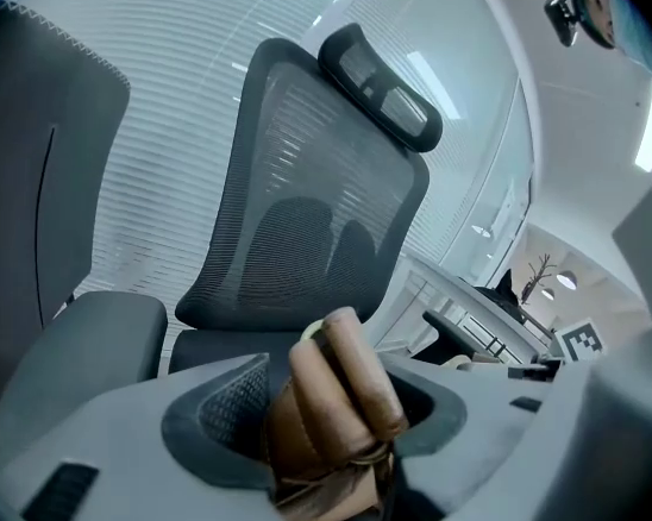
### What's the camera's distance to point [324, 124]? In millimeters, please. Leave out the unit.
293

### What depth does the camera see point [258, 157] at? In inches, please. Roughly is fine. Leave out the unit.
10

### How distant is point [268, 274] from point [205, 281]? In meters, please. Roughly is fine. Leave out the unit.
0.11

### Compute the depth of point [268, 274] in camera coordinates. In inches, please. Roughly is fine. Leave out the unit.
12

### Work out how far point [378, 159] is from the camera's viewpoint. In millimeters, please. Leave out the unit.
382

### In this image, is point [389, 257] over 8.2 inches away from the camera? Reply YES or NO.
YES

